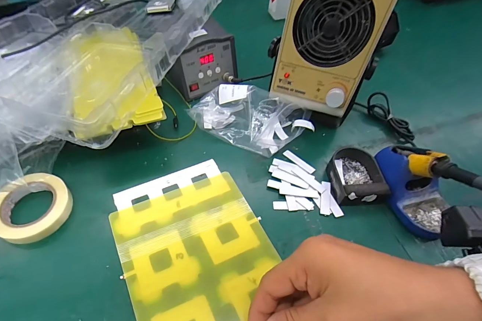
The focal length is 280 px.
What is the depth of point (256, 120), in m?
0.494
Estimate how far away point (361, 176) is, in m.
0.450
